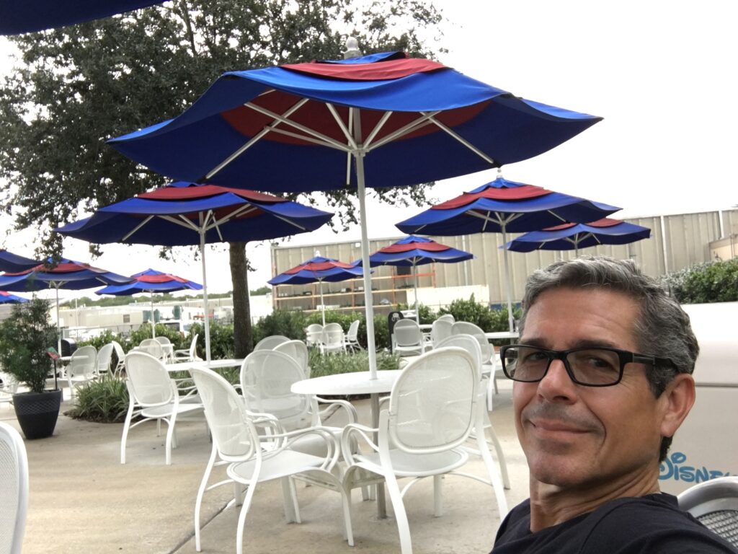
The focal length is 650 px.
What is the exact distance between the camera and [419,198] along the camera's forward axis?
38.7ft

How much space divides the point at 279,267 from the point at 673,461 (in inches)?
871

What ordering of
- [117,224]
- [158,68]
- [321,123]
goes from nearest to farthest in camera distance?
1. [321,123]
2. [117,224]
3. [158,68]

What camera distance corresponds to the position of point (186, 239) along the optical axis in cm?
752

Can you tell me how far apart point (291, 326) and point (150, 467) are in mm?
6454

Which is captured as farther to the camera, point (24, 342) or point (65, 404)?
point (65, 404)

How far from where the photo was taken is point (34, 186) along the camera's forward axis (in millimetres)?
9695

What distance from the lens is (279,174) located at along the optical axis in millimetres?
5137

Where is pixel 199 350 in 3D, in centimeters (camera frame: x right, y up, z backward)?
(-381, -165, -1469)

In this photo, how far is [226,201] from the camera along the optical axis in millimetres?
5895

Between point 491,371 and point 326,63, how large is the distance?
384 centimetres

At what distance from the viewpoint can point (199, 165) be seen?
14.8 ft

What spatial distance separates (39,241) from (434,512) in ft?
28.9

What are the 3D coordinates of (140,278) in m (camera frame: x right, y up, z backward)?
(-5.19, -0.04, -14.76)

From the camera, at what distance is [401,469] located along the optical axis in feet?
10.4

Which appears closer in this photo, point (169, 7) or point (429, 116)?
point (429, 116)

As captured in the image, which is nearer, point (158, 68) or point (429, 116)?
point (429, 116)

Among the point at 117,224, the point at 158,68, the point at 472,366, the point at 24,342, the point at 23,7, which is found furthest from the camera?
the point at 158,68

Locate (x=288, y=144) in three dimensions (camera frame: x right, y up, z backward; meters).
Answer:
(-0.60, 0.98, -4.83)

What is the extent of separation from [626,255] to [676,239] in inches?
81.9

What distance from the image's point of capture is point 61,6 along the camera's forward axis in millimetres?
1931

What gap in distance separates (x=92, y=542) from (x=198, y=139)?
2512mm

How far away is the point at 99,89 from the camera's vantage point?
9414 mm
